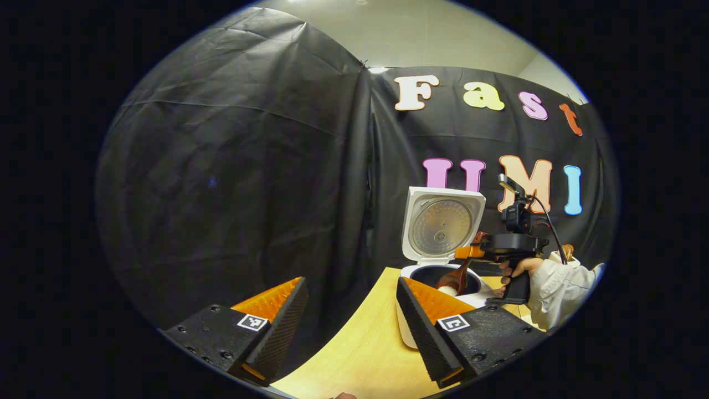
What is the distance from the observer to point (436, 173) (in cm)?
79.2

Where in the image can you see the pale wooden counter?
[360,354]

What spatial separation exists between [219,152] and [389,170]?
0.772 metres

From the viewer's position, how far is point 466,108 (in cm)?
65.5

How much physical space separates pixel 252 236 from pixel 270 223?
0.203 feet

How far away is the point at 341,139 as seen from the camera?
2.221ft

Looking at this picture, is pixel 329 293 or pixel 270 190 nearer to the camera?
pixel 270 190

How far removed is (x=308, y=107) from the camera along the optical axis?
46.0 centimetres

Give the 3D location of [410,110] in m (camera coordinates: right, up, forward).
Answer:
(0.315, 0.583, 0.838)

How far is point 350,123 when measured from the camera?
2.547 feet

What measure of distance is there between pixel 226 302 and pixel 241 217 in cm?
24.5

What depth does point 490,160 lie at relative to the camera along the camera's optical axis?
62.3 cm

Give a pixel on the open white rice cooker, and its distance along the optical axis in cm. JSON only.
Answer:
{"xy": [436, 273], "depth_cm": 47.7}

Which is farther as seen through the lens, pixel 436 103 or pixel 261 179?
pixel 436 103

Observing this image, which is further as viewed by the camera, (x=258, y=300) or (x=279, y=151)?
(x=279, y=151)

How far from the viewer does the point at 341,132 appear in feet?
2.209

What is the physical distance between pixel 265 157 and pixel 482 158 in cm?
85.9

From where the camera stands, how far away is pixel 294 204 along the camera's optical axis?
0.475 meters

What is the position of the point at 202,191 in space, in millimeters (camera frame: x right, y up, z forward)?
(-283, 22, 241)
